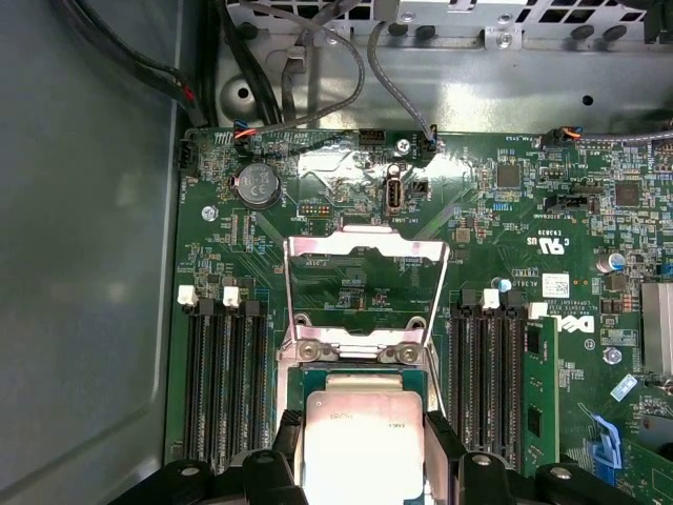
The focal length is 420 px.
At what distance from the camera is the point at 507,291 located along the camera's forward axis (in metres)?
0.183

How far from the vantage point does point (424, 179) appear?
206mm

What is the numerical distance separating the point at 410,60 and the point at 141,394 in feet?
0.700

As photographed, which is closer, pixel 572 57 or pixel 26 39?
pixel 26 39

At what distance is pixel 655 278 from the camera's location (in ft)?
0.655

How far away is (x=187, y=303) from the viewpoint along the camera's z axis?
0.611ft

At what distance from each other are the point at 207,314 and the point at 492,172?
0.497ft

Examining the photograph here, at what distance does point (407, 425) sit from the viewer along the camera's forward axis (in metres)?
0.149

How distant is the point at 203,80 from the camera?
0.226 metres

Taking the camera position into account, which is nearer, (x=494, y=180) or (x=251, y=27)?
(x=494, y=180)

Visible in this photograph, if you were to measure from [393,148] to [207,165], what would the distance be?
9.4 centimetres

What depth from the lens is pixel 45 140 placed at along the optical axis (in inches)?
4.66

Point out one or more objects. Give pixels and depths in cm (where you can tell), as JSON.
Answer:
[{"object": "cover", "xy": [368, 246]}, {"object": "green board", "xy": [506, 220], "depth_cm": 20.3}, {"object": "chip", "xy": [362, 442], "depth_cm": 14.8}, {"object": "round coin battery", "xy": [258, 186], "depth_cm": 20.0}]

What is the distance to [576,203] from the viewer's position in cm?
19.4

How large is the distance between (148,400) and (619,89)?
0.285 metres

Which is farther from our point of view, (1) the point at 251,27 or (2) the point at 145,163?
(1) the point at 251,27

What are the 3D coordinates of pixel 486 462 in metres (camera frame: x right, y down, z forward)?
(0.038, 0.051, 0.103)

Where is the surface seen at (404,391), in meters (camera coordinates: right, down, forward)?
(0.025, 0.049, 0.153)
